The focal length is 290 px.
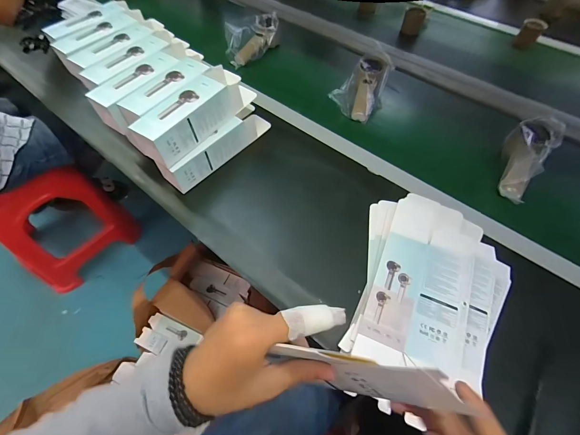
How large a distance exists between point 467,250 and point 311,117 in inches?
22.09

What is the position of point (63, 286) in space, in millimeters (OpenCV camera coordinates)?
(-892, 270, 1139)

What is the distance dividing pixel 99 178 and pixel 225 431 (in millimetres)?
1146

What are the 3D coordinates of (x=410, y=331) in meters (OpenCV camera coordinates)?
(0.155, 0.147, 0.373)

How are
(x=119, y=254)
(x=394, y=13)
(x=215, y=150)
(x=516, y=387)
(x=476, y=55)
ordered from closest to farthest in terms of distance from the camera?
(x=516, y=387) < (x=215, y=150) < (x=394, y=13) < (x=476, y=55) < (x=119, y=254)

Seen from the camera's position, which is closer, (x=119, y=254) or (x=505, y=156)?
(x=505, y=156)

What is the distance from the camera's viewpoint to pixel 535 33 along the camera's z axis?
0.787 m

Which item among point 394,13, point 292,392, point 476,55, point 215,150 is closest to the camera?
point 292,392

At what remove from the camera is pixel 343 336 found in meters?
0.383

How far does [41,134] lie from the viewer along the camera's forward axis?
838 millimetres

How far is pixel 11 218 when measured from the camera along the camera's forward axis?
90.7cm

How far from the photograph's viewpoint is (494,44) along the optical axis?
0.924 m

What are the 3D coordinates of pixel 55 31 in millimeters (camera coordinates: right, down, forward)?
(-479, -380, 592)

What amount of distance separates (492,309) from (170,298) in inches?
38.86

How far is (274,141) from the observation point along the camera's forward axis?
597 mm

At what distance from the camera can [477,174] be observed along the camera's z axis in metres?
0.703

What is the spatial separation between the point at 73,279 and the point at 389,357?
1271 mm

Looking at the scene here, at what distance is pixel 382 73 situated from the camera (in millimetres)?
638

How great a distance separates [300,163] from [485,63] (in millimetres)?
851

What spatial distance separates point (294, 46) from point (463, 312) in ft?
2.477

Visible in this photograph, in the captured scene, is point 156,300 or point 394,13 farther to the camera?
point 156,300

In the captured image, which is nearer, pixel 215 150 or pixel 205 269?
pixel 215 150

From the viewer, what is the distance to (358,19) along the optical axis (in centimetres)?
96.4
